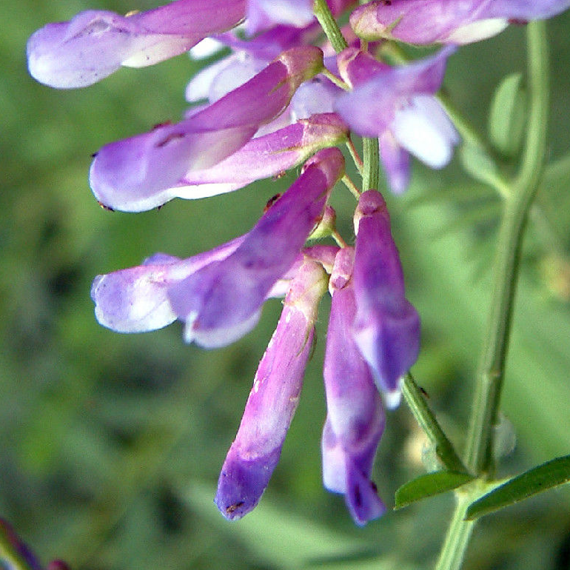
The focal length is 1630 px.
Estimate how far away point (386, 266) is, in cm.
9.1
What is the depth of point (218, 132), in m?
0.095
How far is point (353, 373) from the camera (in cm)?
9.2
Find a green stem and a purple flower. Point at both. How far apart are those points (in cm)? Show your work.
Green stem: at (511, 256), depth ≈ 10.5 cm
Purple flower: at (351, 404), depth ≈ 9.0 cm
Difference across the image ≈ 1.3 cm
Depth difference = 10.5 - 9.0 = 1.5 cm
Distance = √(difference across the image² + depth difference²) = √(1.3² + 1.5²) = 2.0 cm
